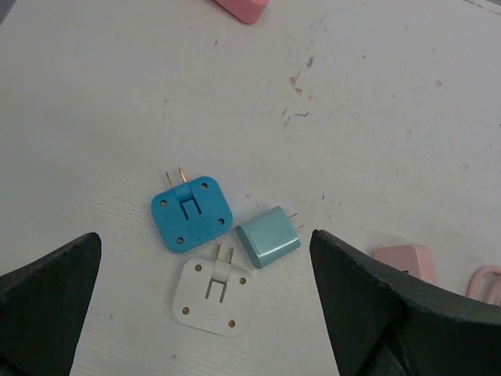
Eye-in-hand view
**Tell me if the teal plug seen at column 268, row 237 would slide into a 2.1 cm opening without touching the sides.**
no

**what depth is the blue plug seen at column 193, row 215 at
In cm, please. Leave out the unit.**
31.2

